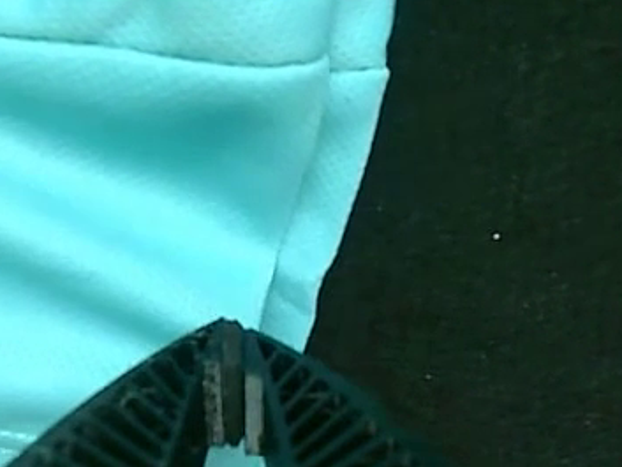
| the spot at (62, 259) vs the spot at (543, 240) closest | spot at (62, 259) |
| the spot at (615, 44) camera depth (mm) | 145 |
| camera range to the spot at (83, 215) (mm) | 136 |
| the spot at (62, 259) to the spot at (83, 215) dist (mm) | 9 |
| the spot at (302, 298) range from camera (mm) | 141 |
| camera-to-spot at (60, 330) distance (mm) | 142 |
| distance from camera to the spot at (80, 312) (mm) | 141 |
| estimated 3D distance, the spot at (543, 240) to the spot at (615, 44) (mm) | 38 |
